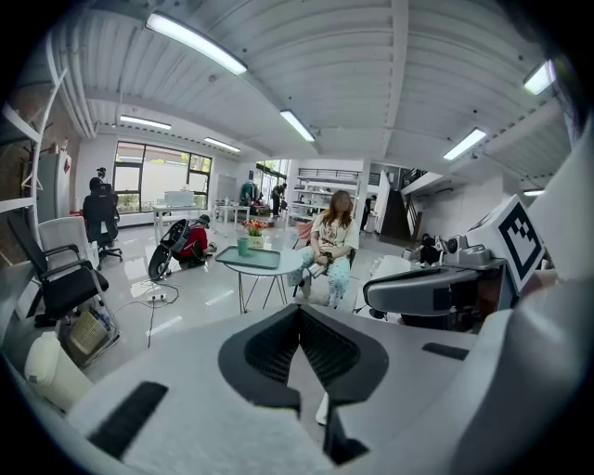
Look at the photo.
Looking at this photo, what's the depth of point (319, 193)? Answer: 379.5 centimetres
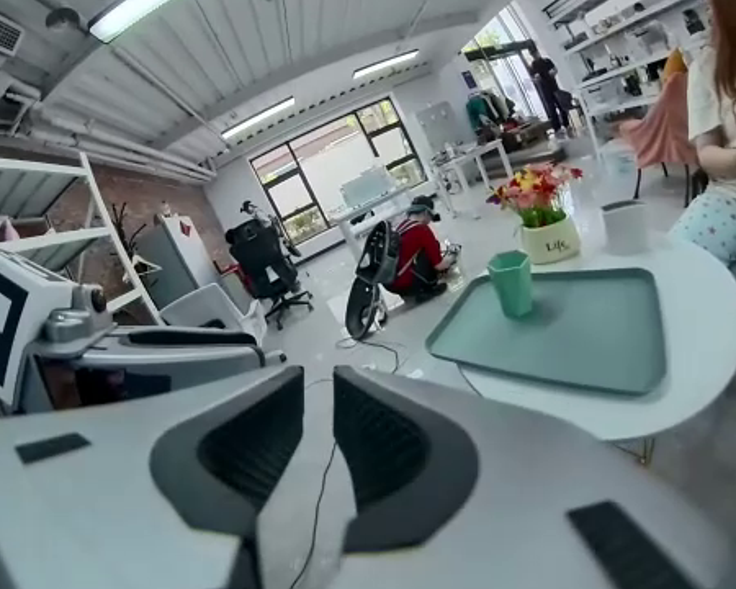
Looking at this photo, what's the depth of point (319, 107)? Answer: 374.1 centimetres
